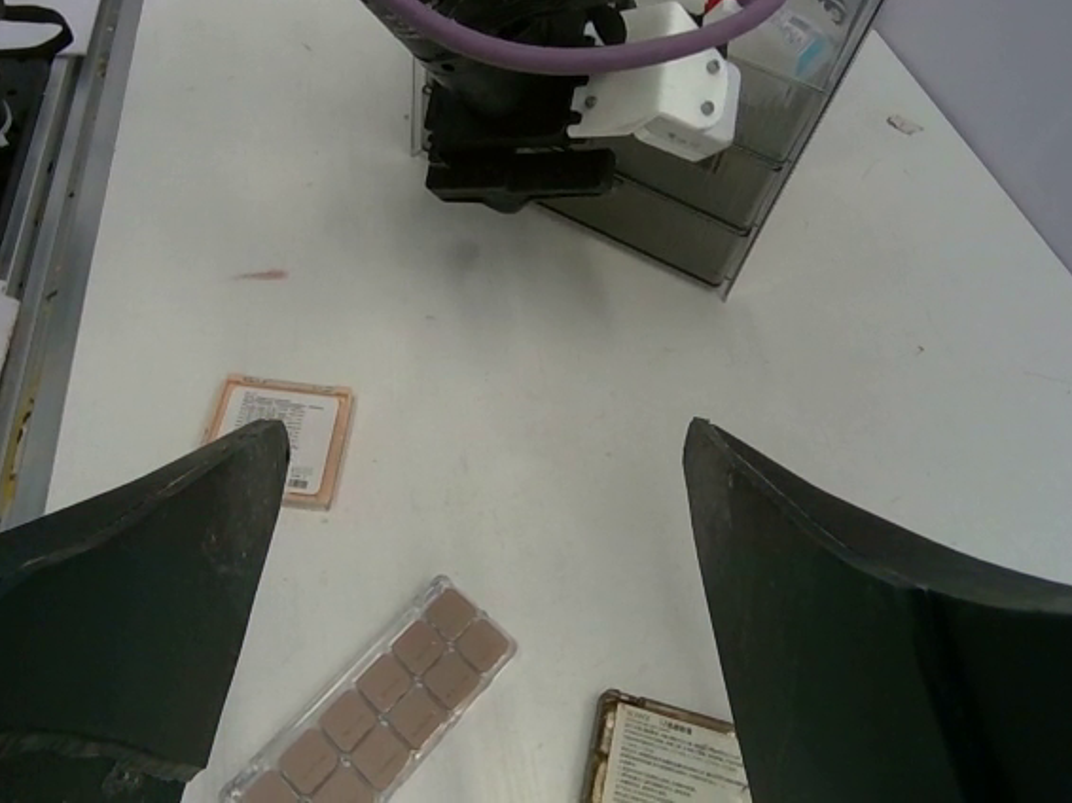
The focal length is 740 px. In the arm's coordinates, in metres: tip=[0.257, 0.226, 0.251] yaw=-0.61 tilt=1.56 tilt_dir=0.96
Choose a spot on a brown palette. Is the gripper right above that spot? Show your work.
Brown palette: pixel (366, 735)
Where the gripper would land: (421, 711)
Gap right in the image ≈ -0.023 m
Gap up in the image ≈ -0.010 m
Image right, in the arm's axes = (cos(yaw), sin(yaw)) = (cos(-0.61), sin(-0.61)) = (0.820, -0.573)
Image up, in the arm's axes = (-sin(yaw), cos(yaw)) = (0.573, 0.820)
Move = gap right × image right + gap up × image up = -0.023 × (0.820, -0.573) + (-0.010) × (0.573, 0.820) = (-0.025, 0.005) m
New position = tip + move = (0.257, 0.226) + (-0.025, 0.005) = (0.232, 0.231) m
Distance to move = √((-0.025)² + 0.005²) = 0.025 m
Lined up (within 0.02 m)? 0.025 ≥ 0.02, so no
